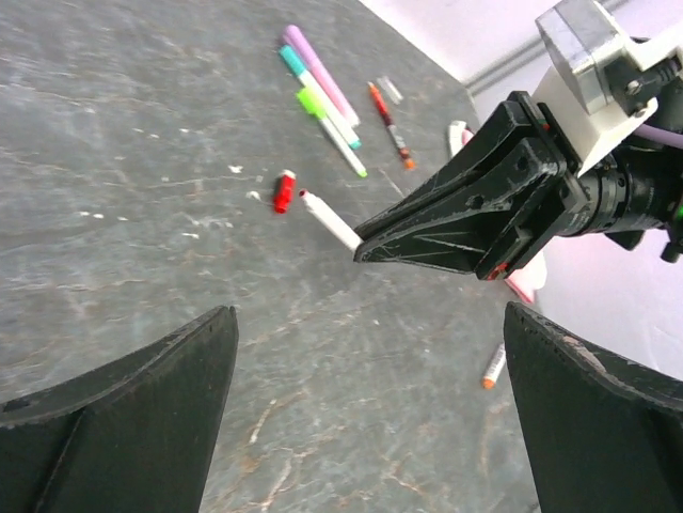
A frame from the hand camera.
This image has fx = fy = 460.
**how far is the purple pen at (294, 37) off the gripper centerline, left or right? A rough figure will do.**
left: 8 cm

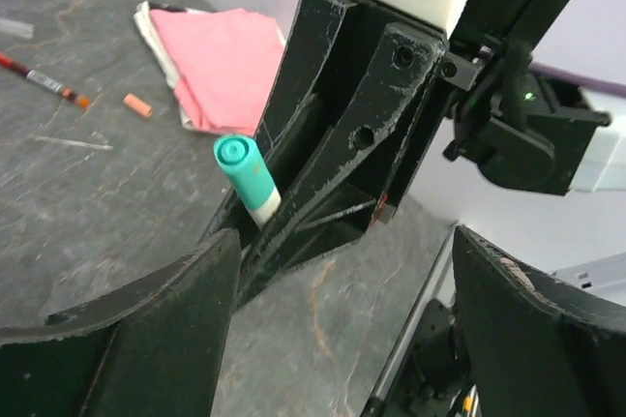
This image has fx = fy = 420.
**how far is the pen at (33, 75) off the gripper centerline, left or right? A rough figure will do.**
left: 32 cm

